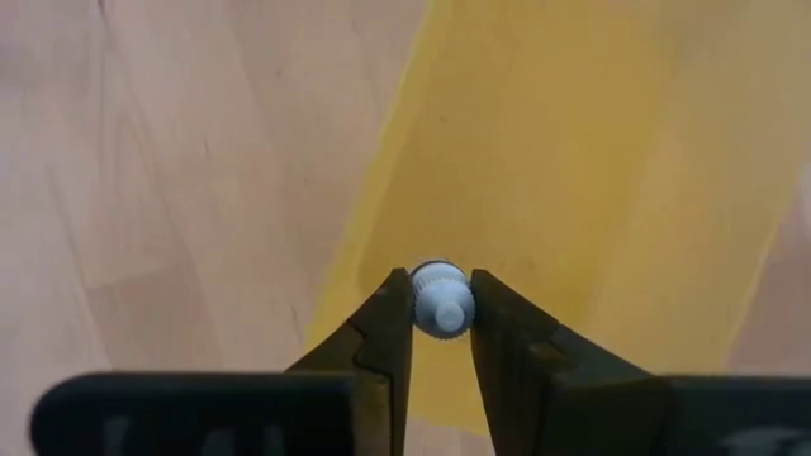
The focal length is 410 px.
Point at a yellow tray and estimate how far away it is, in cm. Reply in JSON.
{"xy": [587, 165], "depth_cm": 18.3}
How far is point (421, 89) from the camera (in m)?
0.175
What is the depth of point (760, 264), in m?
0.193
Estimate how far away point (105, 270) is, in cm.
17.2
